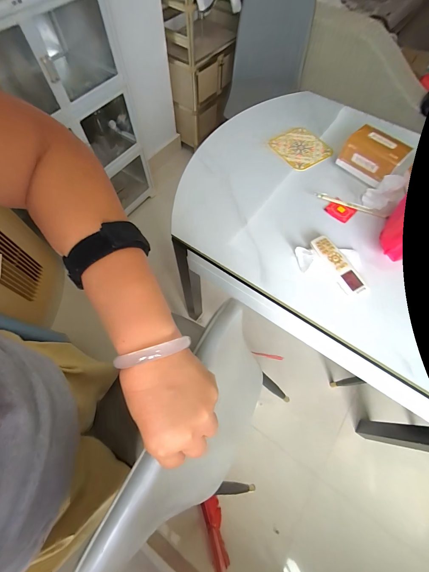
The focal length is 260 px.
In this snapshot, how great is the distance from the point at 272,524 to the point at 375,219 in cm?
121.6

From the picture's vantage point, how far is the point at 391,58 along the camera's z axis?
4.271ft

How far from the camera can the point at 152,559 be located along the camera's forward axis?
0.867 m

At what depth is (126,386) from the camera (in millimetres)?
210

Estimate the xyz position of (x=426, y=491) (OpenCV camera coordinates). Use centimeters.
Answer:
(85.2, 82.6, 102.6)

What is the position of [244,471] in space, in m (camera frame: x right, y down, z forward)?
(0.126, 0.794, 1.092)

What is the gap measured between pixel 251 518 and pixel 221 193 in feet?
4.154

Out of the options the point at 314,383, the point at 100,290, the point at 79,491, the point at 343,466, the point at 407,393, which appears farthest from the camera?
the point at 314,383

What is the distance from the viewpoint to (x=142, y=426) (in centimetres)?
20.0

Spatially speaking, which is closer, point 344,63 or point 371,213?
point 371,213

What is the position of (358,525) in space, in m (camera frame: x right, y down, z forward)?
(0.574, 0.953, 1.018)

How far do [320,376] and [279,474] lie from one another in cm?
46.2

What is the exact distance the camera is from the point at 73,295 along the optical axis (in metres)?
1.236

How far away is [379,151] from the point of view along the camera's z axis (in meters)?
0.654

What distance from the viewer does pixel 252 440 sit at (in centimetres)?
109.9

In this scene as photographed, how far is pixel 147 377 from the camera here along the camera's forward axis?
0.681 feet

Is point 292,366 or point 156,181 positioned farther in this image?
point 156,181

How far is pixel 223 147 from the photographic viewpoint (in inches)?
30.07

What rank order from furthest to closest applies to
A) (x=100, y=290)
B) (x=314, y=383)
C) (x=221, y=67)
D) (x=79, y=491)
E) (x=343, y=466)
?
(x=221, y=67) > (x=314, y=383) > (x=343, y=466) > (x=79, y=491) > (x=100, y=290)

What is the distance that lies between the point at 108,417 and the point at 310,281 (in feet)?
2.174

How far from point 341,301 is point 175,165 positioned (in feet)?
5.372

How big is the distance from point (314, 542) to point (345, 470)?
0.310m

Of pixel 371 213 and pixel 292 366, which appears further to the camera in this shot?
pixel 292 366
